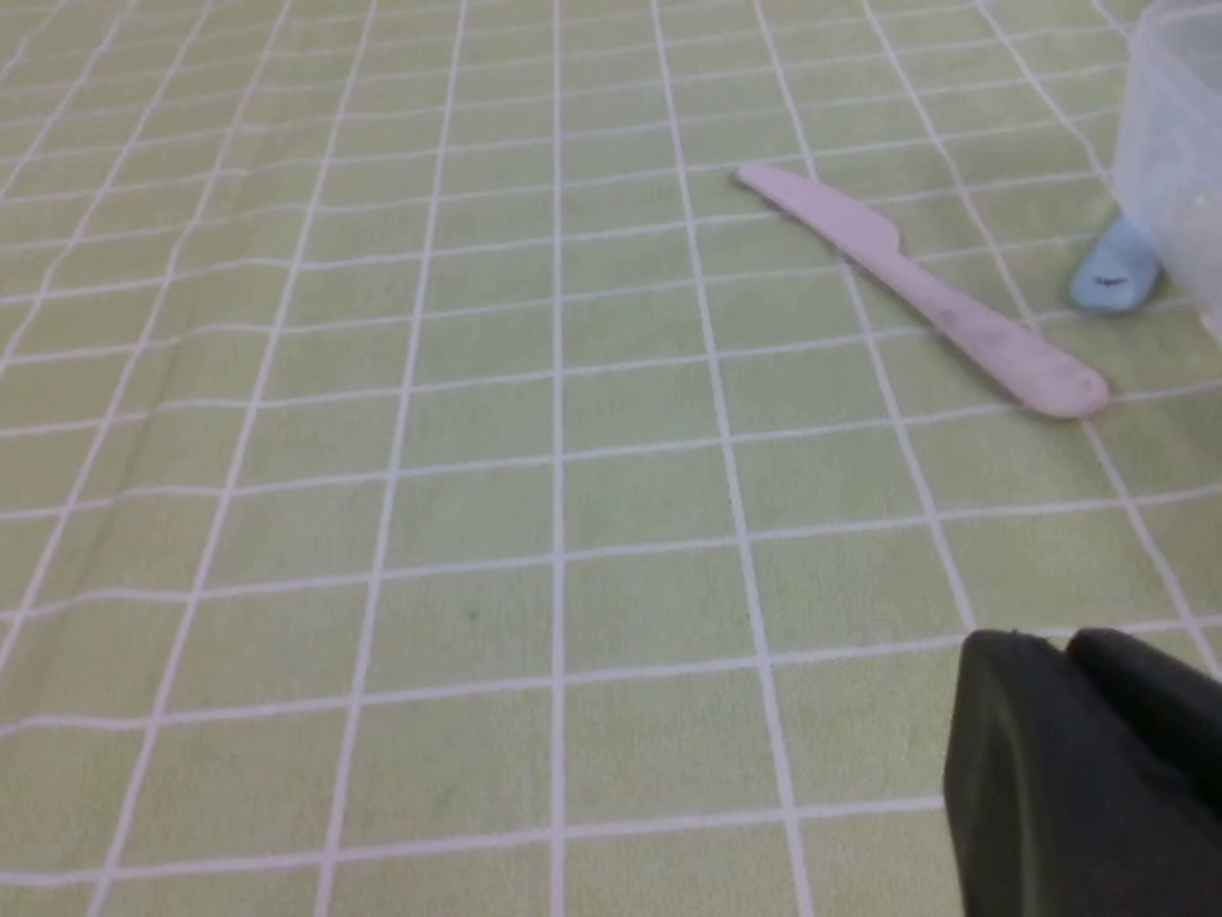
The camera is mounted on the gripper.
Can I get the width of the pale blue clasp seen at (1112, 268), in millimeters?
24 mm

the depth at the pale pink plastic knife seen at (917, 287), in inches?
14.6 in

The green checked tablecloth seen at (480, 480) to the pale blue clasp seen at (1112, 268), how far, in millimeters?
201 mm

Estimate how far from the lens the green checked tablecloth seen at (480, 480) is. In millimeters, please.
333 mm

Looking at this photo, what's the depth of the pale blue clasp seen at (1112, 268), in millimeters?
355 mm

